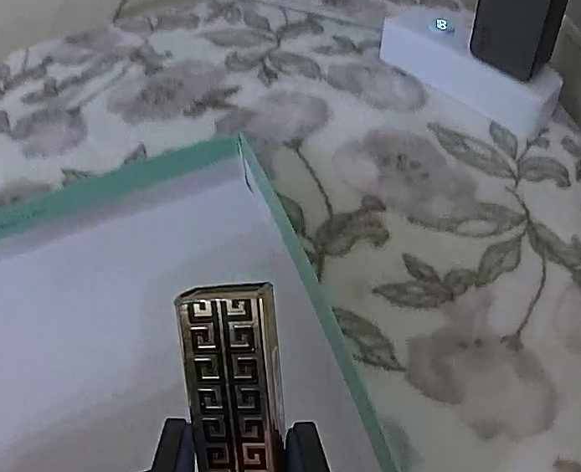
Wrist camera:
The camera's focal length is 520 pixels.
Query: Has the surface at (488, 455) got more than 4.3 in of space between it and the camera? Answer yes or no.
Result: yes
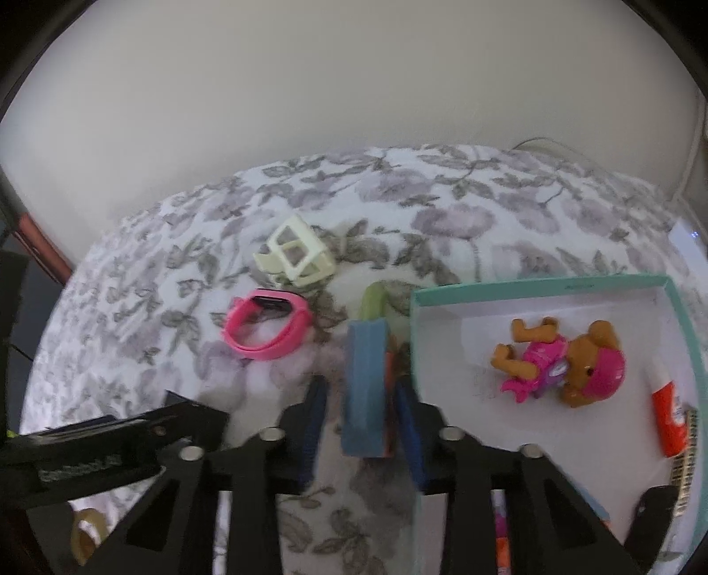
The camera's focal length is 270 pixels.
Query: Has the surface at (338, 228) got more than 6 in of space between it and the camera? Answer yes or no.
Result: yes
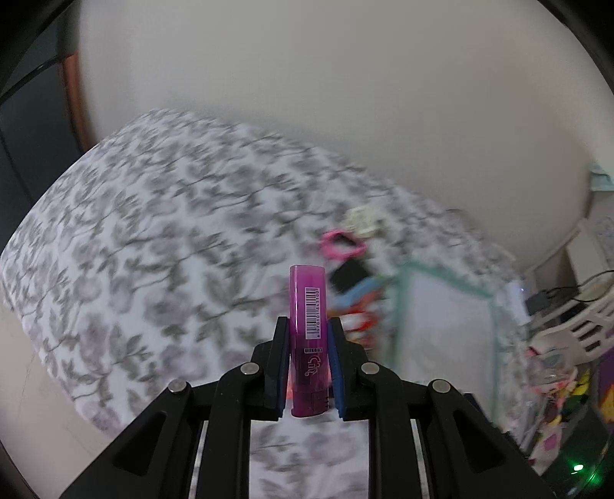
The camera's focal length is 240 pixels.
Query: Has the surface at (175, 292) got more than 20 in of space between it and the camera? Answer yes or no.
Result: no
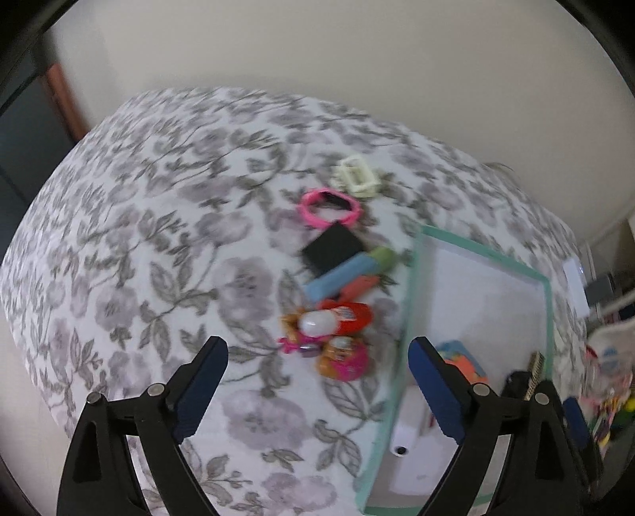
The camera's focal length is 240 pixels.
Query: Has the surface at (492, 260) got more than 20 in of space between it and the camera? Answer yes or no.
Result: no
